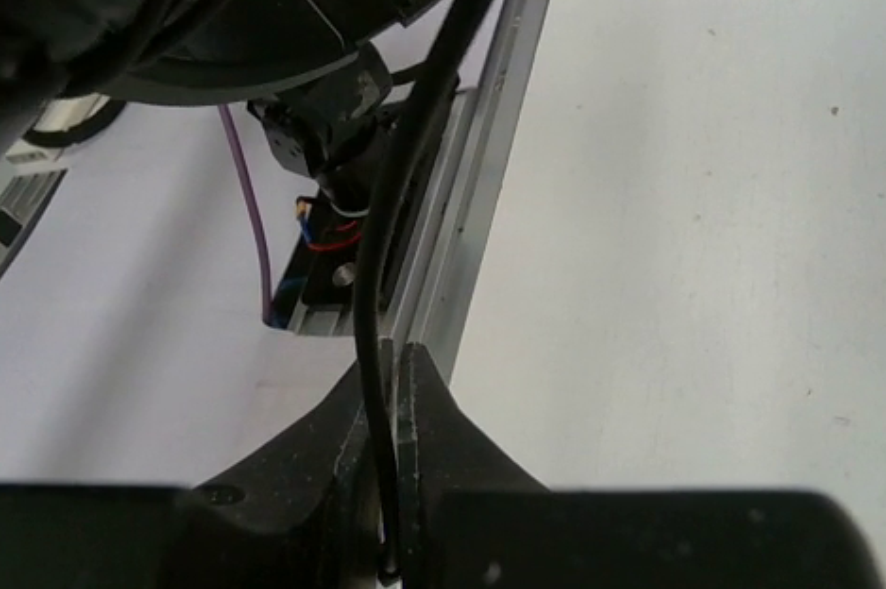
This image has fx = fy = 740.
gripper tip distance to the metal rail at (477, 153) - 17 in
